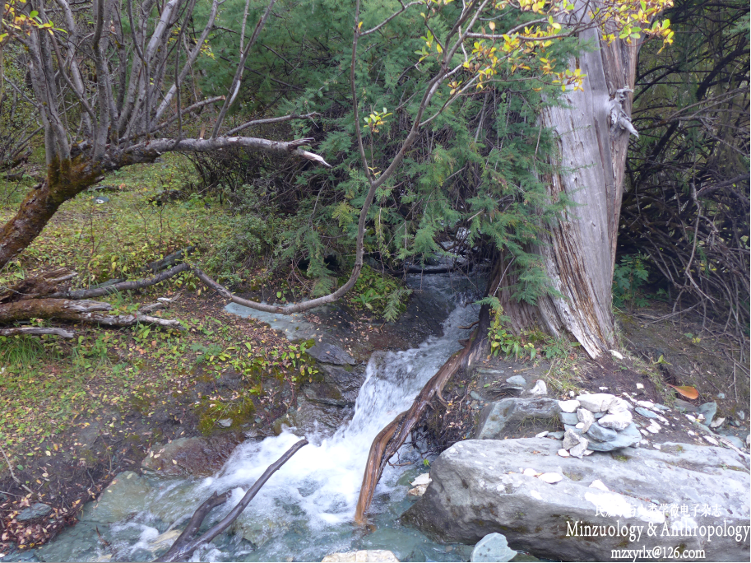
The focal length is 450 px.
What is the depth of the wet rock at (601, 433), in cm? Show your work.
Edge pixels: (588, 428), (615, 439)
Actual size ≈ 22.1 cm
Apparent size = sqrt((615 - 588)^2 + (439 - 428)^2) = 29 px
Distance = focal length * actual size / apparent size = 450 * 22.1 / 29 = 342.9 cm
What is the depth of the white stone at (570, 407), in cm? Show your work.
Edge pixels: (558, 405), (580, 403)
Actual size ≈ 18.5 cm
Apparent size = sqrt((580 - 558)^2 + (405 - 403)^2) = 22 px
Distance = focal length * actual size / apparent size = 450 * 18.5 / 22 = 378.4 cm
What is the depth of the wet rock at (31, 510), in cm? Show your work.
Edge pixels: (14, 517), (51, 507)
Actual size ≈ 28.3 cm
Apparent size = sqrt((51 - 14)^2 + (517 - 507)^2) = 38 px
Distance = focal length * actual size / apparent size = 450 * 28.3 / 38 = 335.1 cm
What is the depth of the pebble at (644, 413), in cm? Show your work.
Edge pixels: (635, 407), (656, 418)
Actual size ≈ 21.0 cm
Apparent size = sqrt((656 - 635)^2 + (418 - 407)^2) = 24 px
Distance = focal length * actual size / apparent size = 450 * 21.0 / 24 = 393.8 cm
